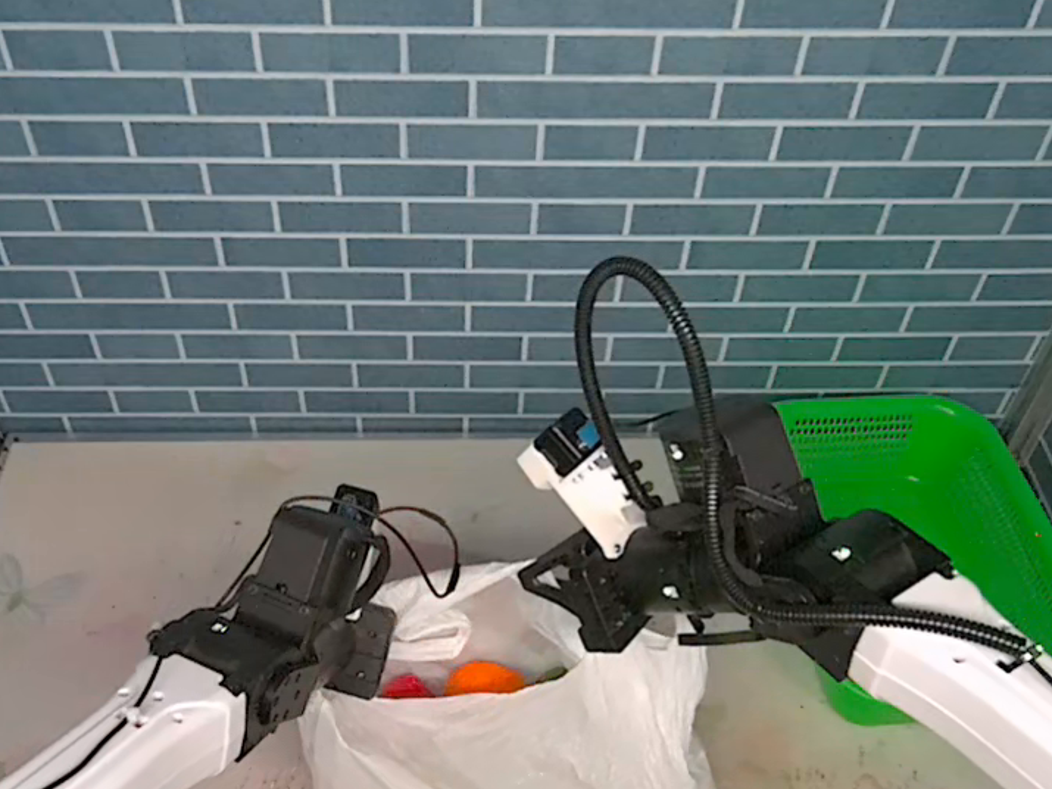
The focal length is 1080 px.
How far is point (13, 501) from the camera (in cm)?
118.9
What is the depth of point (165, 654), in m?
0.61
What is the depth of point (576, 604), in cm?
74.1
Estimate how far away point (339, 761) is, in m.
0.81
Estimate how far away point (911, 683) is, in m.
0.54
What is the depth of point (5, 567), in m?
1.13
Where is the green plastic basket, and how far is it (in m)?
(1029, 574), 1.043 m
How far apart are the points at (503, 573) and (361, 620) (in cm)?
11.1
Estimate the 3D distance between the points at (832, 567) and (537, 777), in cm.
35.0
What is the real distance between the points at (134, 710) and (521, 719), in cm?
34.2
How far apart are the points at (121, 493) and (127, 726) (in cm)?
69.9
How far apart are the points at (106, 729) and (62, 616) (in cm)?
59.0
